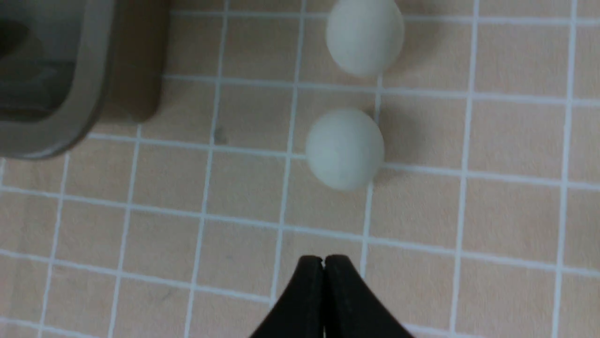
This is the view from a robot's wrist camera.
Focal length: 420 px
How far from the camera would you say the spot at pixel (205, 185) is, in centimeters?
It's roughly 25.1 cm from the lens.
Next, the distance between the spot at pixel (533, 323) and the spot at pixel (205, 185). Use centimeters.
Straight line: 19.0 cm.
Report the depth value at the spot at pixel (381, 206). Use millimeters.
Its depth is about 231 mm.
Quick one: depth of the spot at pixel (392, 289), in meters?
It's 0.226 m away.
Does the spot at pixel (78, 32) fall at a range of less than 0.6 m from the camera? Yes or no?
Yes
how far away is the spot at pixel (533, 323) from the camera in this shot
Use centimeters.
21.3 cm.
